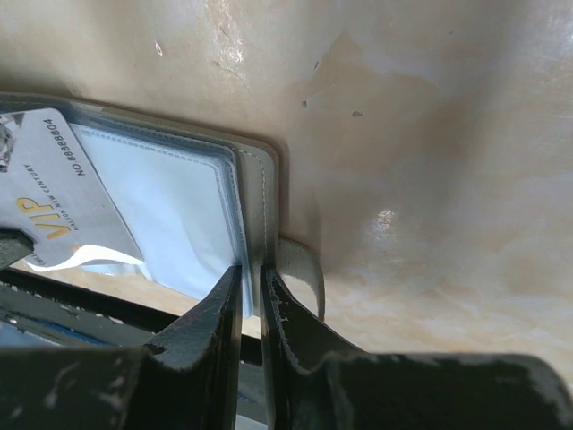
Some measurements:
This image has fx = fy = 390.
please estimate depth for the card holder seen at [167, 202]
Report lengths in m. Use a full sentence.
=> The estimated depth of the card holder seen at [167, 202] from the camera is 0.131 m.
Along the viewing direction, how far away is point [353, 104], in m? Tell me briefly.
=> In camera coordinates, point [353, 104] has a depth of 0.090 m.
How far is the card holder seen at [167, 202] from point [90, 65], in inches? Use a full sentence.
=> The segment joining the card holder seen at [167, 202] and point [90, 65] has a length of 1.9 in.
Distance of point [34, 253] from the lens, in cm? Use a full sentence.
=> Relative to the camera, point [34, 253] sits at a depth of 16.4 cm.
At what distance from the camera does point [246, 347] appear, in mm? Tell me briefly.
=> Along the camera's viewing axis, point [246, 347] is 238 mm out.
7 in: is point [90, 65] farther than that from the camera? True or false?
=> False
